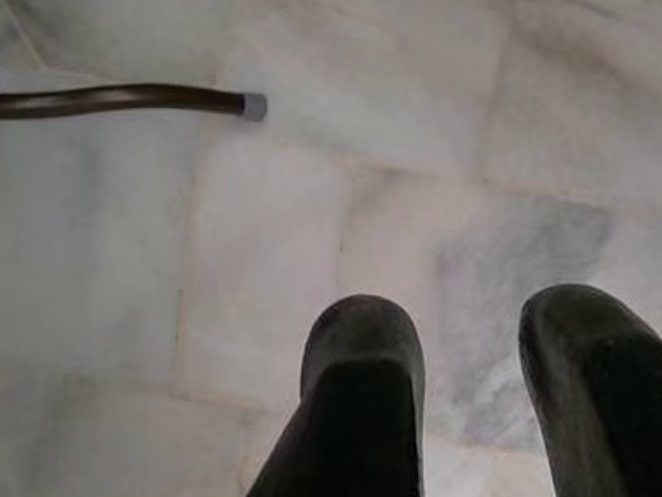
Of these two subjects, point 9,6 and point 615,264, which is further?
point 9,6

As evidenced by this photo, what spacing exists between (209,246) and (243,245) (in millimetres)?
32

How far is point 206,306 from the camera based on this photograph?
68.6cm

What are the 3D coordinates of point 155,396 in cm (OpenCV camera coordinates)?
(-16.5, 14.1, 67.1)

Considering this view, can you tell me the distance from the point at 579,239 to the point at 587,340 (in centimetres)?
63.3

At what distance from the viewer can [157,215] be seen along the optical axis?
710 millimetres

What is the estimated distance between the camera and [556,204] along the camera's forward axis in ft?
2.223

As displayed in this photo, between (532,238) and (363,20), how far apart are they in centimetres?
28.4

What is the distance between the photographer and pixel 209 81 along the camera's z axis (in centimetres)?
73.8

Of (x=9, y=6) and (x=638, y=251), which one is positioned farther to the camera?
(x=9, y=6)

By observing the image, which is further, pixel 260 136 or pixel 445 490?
pixel 260 136

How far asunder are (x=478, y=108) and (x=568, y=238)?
15.8cm

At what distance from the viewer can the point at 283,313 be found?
67.8 cm

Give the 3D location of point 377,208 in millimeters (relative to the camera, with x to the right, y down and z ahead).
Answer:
(47, -39, 692)

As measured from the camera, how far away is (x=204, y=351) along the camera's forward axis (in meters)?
0.677

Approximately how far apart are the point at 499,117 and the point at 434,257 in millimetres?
157

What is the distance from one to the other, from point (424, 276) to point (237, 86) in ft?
0.888

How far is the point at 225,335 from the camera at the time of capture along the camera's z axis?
67.8 cm

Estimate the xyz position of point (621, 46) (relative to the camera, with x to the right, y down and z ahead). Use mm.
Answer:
(298, -207, 707)

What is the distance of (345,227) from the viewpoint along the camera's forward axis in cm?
69.1

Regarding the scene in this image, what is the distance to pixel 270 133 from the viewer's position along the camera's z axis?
719mm
